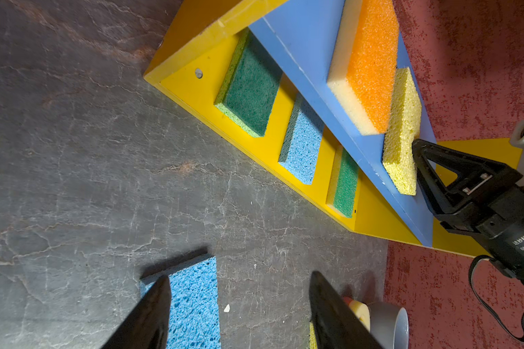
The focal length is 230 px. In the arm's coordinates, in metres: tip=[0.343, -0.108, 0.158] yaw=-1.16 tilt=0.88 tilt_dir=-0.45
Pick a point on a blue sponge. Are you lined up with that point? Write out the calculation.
Blue sponge: at (193, 329)
Where the gripper would land if lowered vertically: (122, 225)
Error right in the picture ~ 0.066 m
Error up in the picture ~ -0.106 m
Picture right, in the arm's axes = (cos(yaw), sin(yaw)) = (cos(-1.16), sin(-1.16)) = (0.399, -0.917)
Picture up, in the arm's axes = (-sin(yaw), cos(yaw)) = (0.917, 0.399)
Move = error right * picture right + error up * picture up = 0.066 * (0.399, -0.917) + (-0.106) * (0.917, 0.399) = (-0.071, -0.103) m
Goal = tip + move = (0.343, -0.108) + (-0.071, -0.103) = (0.272, -0.211) m
Length of the move = sqrt((-0.071)**2 + (-0.103)**2) = 0.125 m
Lined up (within 0.02 m)? 0.125 >= 0.02, so no
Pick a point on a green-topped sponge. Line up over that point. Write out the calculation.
Green-topped sponge: at (250, 84)
Where the gripper would land if lowered vertically: (122, 225)
Error right in the picture ~ 0.127 m
Error up in the picture ~ 0.139 m
Picture right, in the arm's axes = (cos(yaw), sin(yaw)) = (cos(-1.16), sin(-1.16)) = (0.399, -0.917)
Picture up, in the arm's axes = (-sin(yaw), cos(yaw)) = (0.917, 0.399)
Move = error right * picture right + error up * picture up = 0.127 * (0.399, -0.917) + 0.139 * (0.917, 0.399) = (0.178, -0.061) m
Goal = tip + move = (0.343, -0.108) + (0.178, -0.061) = (0.521, -0.169) m
Length of the move = sqrt(0.178**2 + (-0.061)**2) = 0.188 m
Lined up before the move (within 0.02 m)? 0.188 >= 0.02, so no
